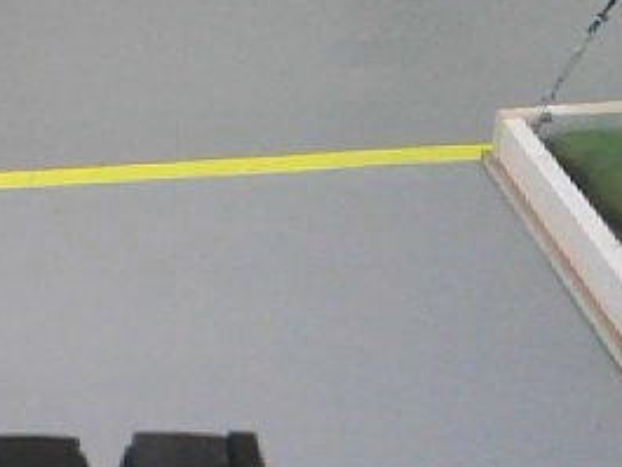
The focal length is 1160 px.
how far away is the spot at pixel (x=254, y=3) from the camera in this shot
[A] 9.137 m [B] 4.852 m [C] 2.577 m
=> C
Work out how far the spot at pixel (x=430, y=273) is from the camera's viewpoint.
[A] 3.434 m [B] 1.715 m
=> B
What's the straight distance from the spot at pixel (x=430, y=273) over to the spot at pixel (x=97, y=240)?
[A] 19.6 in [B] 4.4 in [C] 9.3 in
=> A
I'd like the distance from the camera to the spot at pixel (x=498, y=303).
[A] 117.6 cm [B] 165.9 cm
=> B
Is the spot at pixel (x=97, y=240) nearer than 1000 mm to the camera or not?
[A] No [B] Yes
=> A
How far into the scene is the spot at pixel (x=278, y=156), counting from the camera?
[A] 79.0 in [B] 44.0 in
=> A
